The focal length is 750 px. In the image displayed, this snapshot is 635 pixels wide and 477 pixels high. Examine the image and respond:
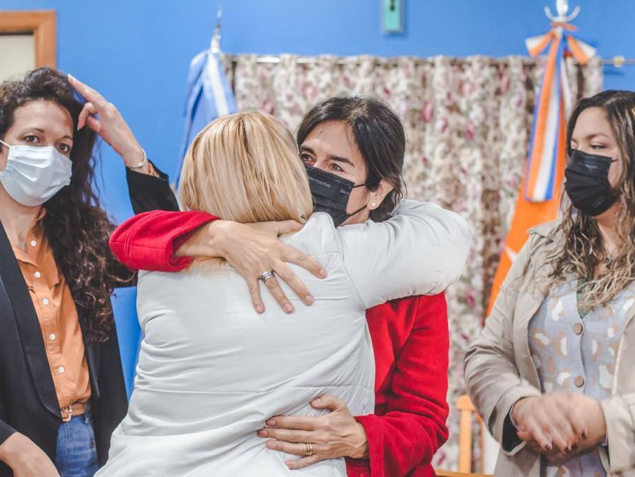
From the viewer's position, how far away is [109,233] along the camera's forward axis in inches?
87.4

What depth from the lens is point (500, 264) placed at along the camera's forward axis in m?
3.60

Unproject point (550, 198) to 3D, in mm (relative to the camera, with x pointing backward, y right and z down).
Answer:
(-3533, 1090, -186)

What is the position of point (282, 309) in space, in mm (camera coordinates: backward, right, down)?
(-1221, -57, 115)

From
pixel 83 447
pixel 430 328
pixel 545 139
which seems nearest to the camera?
pixel 430 328

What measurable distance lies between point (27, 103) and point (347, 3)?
217 cm

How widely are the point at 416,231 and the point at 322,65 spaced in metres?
2.53

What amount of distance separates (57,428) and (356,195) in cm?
96

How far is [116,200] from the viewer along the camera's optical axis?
147 inches

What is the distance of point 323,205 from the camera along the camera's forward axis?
1.59 meters

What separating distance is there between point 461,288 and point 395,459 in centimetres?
239

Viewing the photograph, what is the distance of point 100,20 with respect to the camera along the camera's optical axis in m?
3.86

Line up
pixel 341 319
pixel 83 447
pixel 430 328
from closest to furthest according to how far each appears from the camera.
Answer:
pixel 341 319, pixel 430 328, pixel 83 447

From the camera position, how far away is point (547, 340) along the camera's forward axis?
5.63 ft

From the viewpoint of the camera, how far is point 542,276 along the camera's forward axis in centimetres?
179

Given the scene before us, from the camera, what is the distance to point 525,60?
12.2 ft

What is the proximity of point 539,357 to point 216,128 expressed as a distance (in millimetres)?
933

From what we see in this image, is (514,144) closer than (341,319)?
No

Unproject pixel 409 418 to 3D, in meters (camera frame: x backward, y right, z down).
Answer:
(-1.45, 0.18, 0.35)

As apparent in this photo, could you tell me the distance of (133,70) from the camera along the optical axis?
384 cm

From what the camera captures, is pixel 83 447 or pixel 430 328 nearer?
pixel 430 328

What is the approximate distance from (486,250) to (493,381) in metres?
2.03

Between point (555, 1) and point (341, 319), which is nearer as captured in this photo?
point (341, 319)
